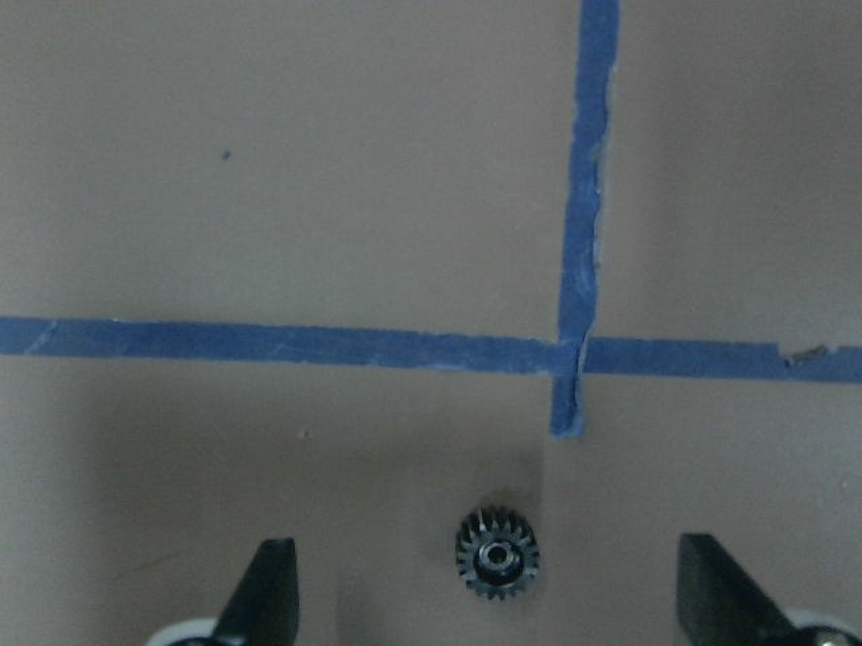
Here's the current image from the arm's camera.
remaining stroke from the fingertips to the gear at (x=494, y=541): 0.2 in
